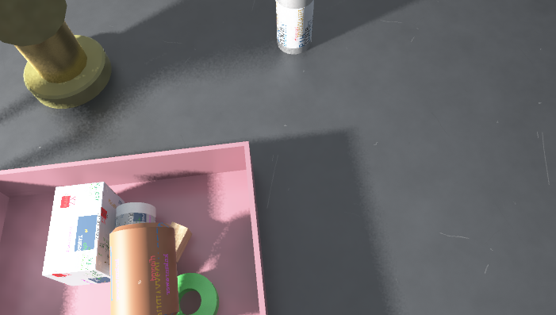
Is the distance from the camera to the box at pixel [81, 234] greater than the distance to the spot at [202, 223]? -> no
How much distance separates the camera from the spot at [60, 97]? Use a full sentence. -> From the look of it, the spot at [60, 97] is 63.1 centimetres from the camera.
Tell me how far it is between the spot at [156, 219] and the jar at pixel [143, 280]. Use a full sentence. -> The Euclidean distance from the spot at [156, 219] to the jar at pixel [143, 280] measures 15.8 centimetres.
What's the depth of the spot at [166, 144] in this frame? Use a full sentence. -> The z-distance from the camera to the spot at [166, 144] is 62.3 centimetres.
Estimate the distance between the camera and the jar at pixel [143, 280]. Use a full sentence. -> The jar at pixel [143, 280] sits 41.3 centimetres from the camera.
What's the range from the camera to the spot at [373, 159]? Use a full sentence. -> The spot at [373, 159] sits 60.2 centimetres from the camera.
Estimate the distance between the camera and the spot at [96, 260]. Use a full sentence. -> The distance from the camera to the spot at [96, 260] is 46.1 centimetres.
